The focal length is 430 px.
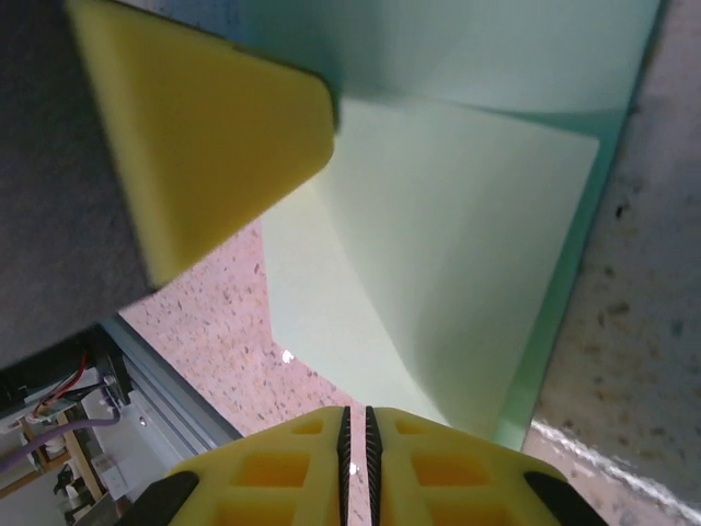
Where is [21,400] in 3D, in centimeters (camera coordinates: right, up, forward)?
(-30.0, -12.1, 38.5)

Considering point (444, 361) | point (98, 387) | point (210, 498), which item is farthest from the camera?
point (98, 387)

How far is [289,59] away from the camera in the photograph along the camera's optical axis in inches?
4.12

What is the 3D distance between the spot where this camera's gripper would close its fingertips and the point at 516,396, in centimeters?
3.5

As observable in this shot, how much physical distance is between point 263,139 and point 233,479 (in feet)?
0.169

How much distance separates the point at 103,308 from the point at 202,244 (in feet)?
0.055

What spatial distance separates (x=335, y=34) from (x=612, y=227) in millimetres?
68

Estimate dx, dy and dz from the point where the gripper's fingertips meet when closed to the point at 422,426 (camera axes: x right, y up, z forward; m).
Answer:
(0.011, 0.006, -0.015)

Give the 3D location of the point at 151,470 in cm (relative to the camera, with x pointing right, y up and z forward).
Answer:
(-22.9, -23.2, 48.6)

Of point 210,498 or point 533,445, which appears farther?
point 533,445

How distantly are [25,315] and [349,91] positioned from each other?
0.074m

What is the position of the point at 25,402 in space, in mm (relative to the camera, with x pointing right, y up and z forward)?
(-299, -124, 388)

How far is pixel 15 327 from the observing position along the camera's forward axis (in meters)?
0.060

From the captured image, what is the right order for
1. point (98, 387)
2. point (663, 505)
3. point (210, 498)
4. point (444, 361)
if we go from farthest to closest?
point (98, 387) → point (444, 361) → point (663, 505) → point (210, 498)

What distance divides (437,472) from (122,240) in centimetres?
6.0

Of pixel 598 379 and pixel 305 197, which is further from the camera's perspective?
pixel 305 197

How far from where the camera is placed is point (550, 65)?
0.066 metres

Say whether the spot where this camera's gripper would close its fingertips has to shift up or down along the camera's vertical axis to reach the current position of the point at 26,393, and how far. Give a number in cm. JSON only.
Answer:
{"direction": "down", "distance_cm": 8.1}

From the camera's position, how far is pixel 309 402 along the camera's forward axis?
0.529 ft

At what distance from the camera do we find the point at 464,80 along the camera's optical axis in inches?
3.00

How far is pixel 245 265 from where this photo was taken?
0.518ft

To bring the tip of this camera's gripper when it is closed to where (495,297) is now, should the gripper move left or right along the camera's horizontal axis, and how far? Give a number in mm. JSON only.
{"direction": "right", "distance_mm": 28}

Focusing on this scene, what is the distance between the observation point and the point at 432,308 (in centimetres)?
10.1

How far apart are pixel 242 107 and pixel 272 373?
0.431 feet

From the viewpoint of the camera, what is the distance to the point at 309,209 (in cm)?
12.0

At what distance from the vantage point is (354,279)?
0.385 feet
